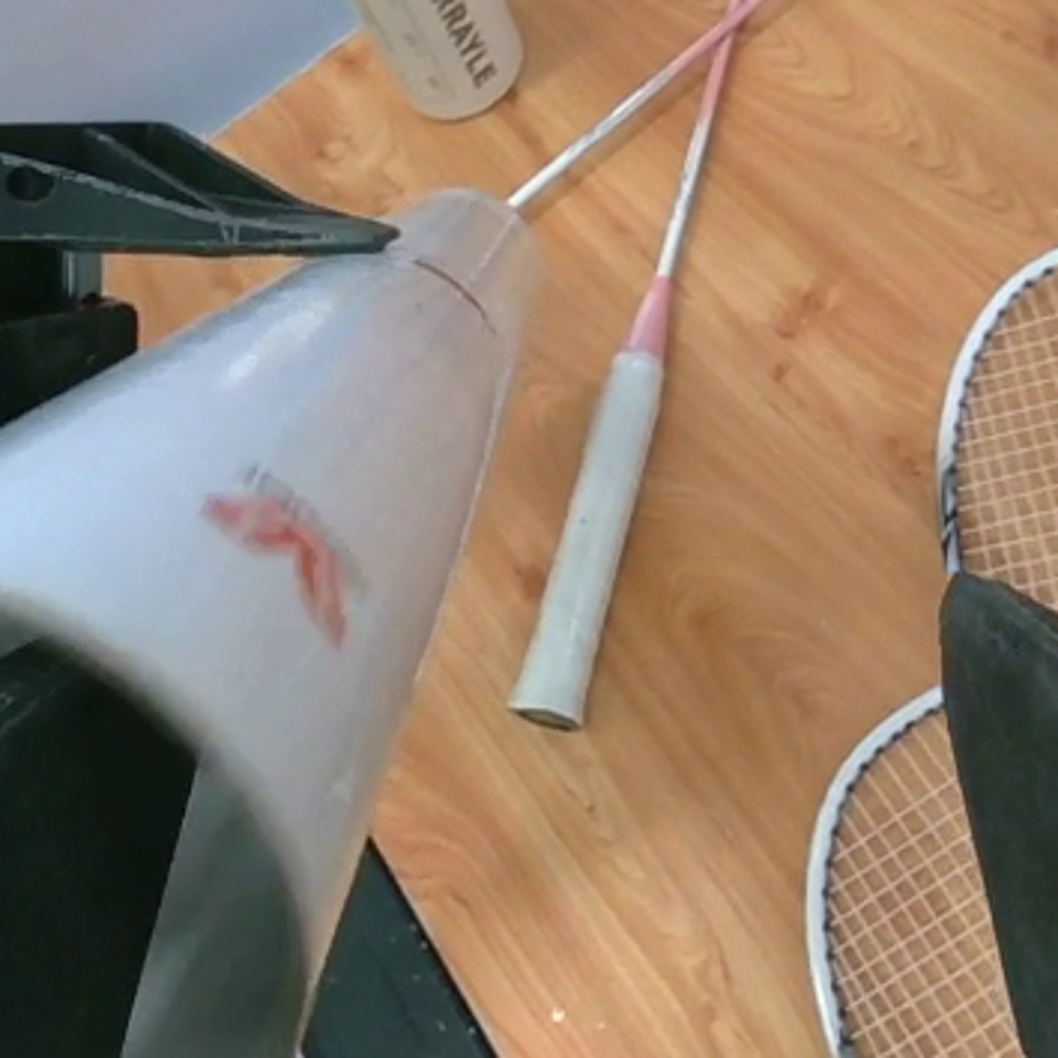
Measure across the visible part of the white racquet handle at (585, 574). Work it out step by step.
Actual size ~ 16.7 cm
Opposite edges: (541, 724), (651, 355)
Apparent size = sqrt((651 - 541)**2 + (724 - 355)**2) = 385 px
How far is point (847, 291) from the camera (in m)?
0.574
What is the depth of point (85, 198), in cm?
27.5
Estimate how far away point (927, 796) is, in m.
0.472
